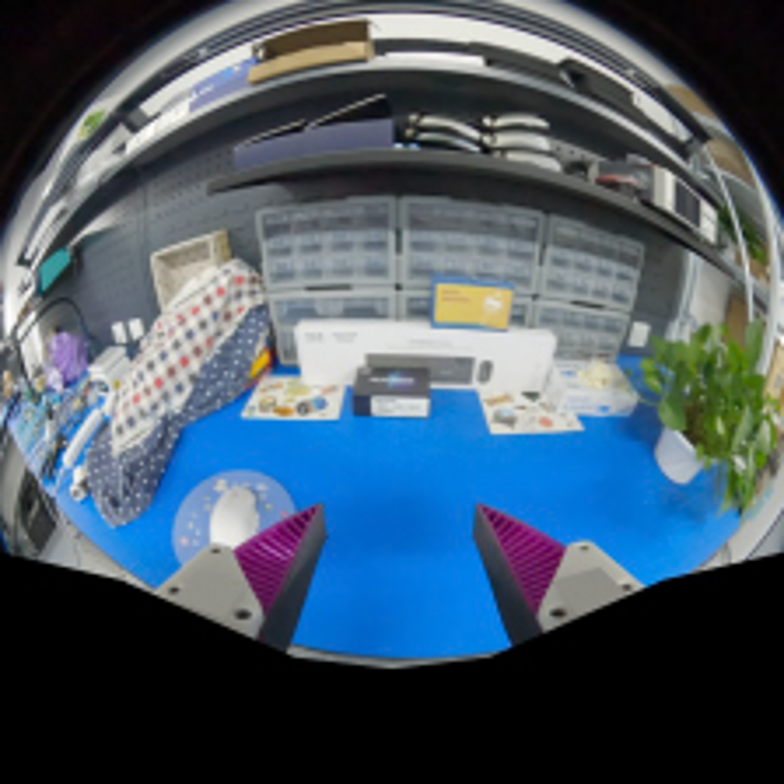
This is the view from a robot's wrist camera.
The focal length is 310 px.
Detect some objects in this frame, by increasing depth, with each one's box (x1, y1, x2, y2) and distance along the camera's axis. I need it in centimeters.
1. round mouse pad: [172, 472, 294, 564], 34.8 cm
2. white computer mouse: [210, 486, 259, 546], 37.1 cm
3. clear plastic drawer cabinet: [539, 217, 644, 312], 51.3 cm
4. clear plastic drawer cabinet: [399, 196, 546, 294], 51.8 cm
5. checkered cloth: [112, 259, 266, 455], 52.0 cm
6. cardboard box: [430, 276, 514, 329], 52.9 cm
7. cardboard box: [542, 360, 637, 416], 54.0 cm
8. clear plastic drawer cabinet: [256, 196, 396, 290], 54.0 cm
9. small black box: [354, 368, 430, 416], 55.9 cm
10. sticker sheet: [480, 392, 584, 434], 57.6 cm
11. cardboard box: [294, 318, 556, 392], 60.7 cm
12. clear plastic drawer cabinet: [532, 301, 630, 360], 61.3 cm
13. clear plastic drawer cabinet: [270, 287, 396, 364], 62.5 cm
14. sticker sheet: [242, 374, 346, 420], 62.6 cm

